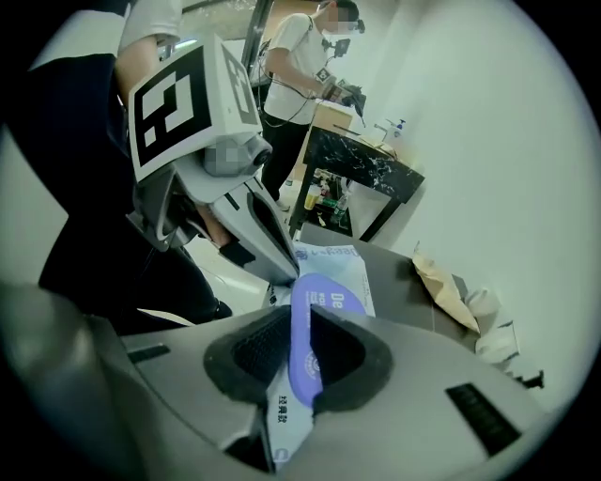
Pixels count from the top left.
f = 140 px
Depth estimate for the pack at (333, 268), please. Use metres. 0.146 metres.
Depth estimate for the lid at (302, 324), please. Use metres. 0.112 metres.
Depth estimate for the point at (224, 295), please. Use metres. 0.808 metres.
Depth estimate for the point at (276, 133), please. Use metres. 0.819 metres.
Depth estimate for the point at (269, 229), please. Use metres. 0.142 metres.
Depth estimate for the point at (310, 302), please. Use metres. 0.127 metres.
